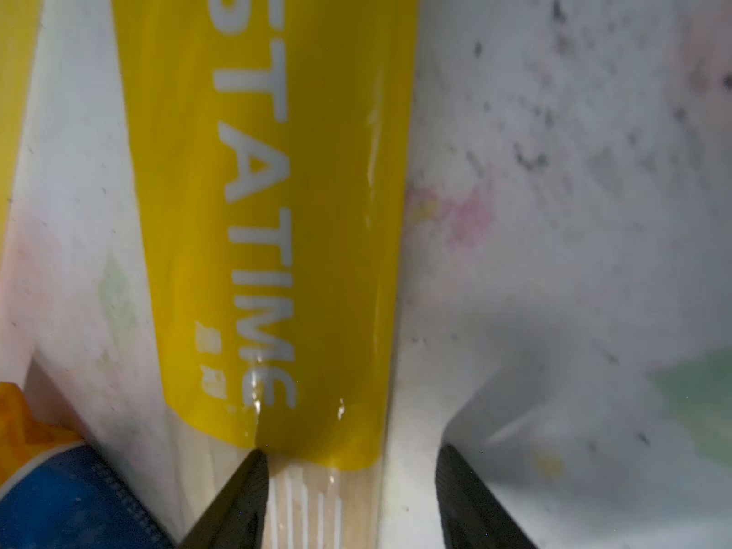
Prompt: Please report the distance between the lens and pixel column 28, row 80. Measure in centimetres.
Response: I'd say 13.0 centimetres.

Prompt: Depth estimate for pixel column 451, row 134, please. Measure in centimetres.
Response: 7.5 centimetres, roughly.

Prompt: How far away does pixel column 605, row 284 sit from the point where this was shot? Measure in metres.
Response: About 0.071 metres from the camera.

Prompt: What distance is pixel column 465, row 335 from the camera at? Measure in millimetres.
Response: Somewhere near 84 millimetres.

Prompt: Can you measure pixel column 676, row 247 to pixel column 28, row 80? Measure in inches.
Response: That's roughly 9.1 inches.

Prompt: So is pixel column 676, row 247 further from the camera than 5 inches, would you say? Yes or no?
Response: No.

